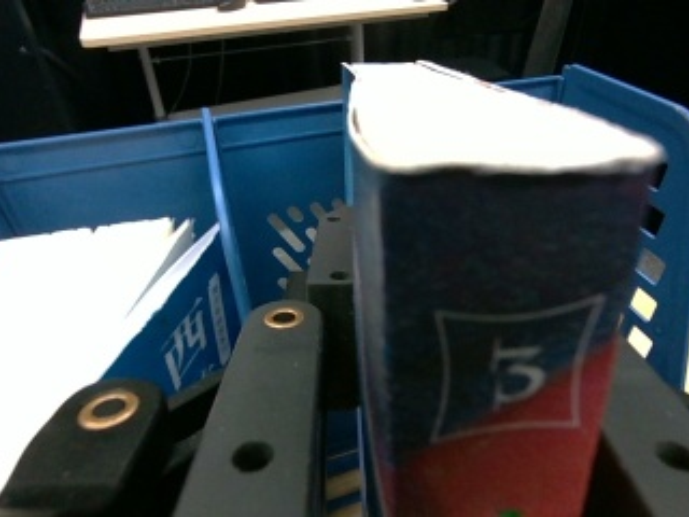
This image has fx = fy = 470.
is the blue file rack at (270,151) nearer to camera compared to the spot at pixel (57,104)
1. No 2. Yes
2. Yes
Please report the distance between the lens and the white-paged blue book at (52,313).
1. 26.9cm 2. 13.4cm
2. 13.4cm
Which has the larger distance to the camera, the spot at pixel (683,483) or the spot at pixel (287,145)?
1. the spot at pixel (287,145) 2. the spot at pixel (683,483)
1. the spot at pixel (287,145)
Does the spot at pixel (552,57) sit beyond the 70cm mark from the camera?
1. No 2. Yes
2. Yes
